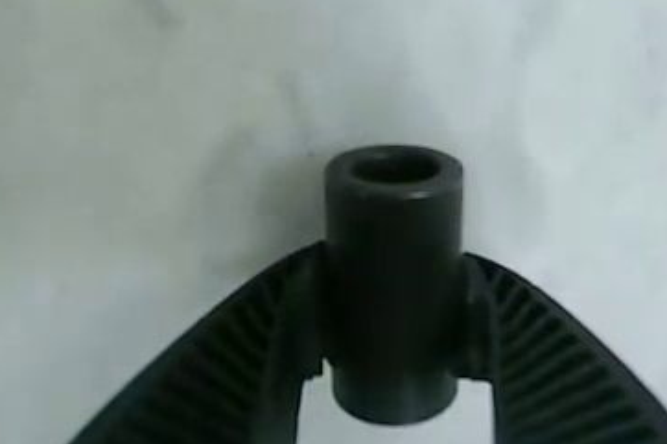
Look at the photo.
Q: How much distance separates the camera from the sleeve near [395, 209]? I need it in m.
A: 0.117 meters
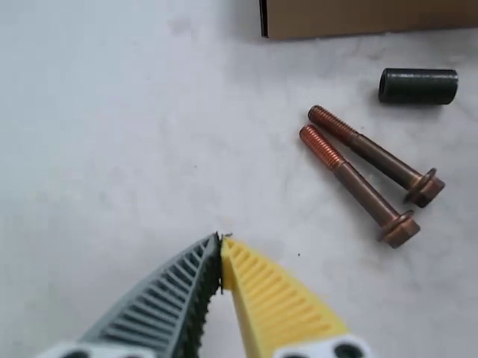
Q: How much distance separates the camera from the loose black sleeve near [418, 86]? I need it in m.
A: 0.175 meters
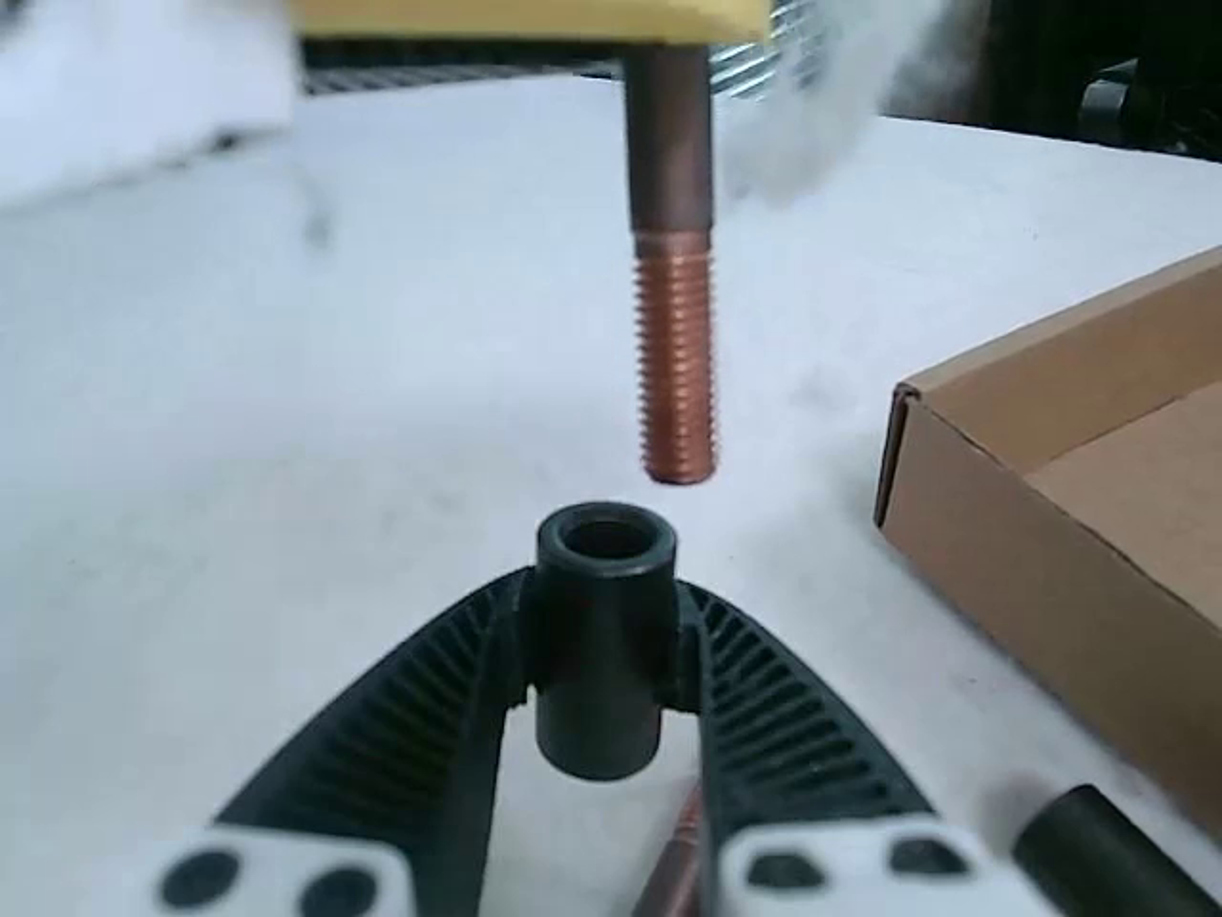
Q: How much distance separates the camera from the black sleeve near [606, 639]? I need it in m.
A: 0.118 meters
